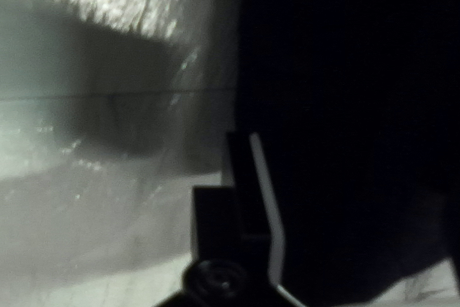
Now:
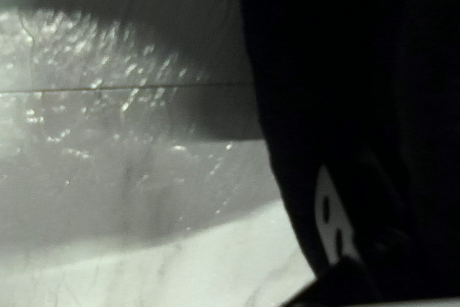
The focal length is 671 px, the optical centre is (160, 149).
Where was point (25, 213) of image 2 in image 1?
[32, 231]
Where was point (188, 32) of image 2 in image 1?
[206, 33]
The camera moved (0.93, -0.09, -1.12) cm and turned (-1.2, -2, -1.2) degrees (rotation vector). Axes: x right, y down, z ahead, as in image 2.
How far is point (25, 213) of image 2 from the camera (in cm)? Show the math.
Match in image 1: (32, 231)
Lens distortion: small
With the camera's turn undone = (32, 231) rotated by (1.2, 2, 1.2) degrees = (55, 214)
Disparity in x = 55 - 25 = 30 px
Pixels from centre = 55 - 160 = -105 px
Depth = (focal length × move right - pixels from centre × move ahead) / disparity = (671 × 0.93 - (-105) × (-1.12)) / 30 = (624.03 - 117.6) / 30 = 506.43 / 30 = 16.9 cm
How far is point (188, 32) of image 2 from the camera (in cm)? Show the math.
Match in image 1: (206, 33)
Lens distortion: small
With the camera's turn undone = (206, 33) rotated by (1.2, 2, 1.2) degrees = (232, 19)
Disparity in x = 232 - 188 = 44 px
Pixels from centre = 232 - 160 = 72 px
Depth = (focal length × move right - pixels from centre × move ahead) / disparity = (671 × 0.93 - 72 × (-1.12)) / 44 = (624.03 - (-80.64)) / 44 = 704.67 / 44 = 16.0 cm
